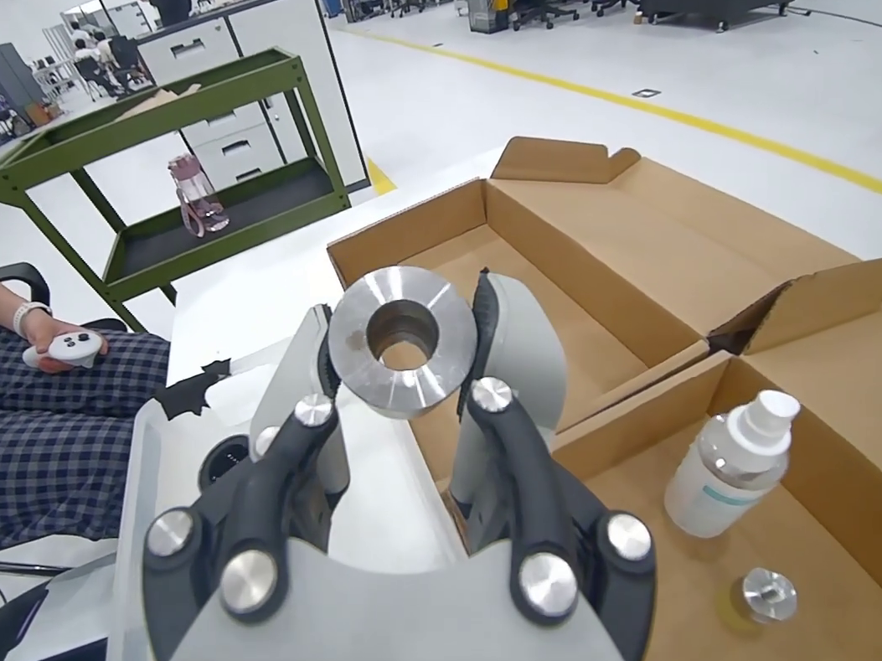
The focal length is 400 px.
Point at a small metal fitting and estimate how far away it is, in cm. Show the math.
Location: (770, 595)
Edges: (764, 569), (764, 623)
Size in the image = 623 - 569 = 54 px
Physical size ≈ 2.5 cm
Depth = focal length × physical size / size in the image = 400 × 2.5 / 54 = 18.5 cm
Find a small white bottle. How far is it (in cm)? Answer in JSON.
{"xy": [732, 465], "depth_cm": 18.0}
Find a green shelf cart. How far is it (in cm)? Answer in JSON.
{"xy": [154, 124], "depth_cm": 81.3}
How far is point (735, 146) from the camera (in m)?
1.600
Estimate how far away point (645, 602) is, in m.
0.060
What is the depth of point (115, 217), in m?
1.153
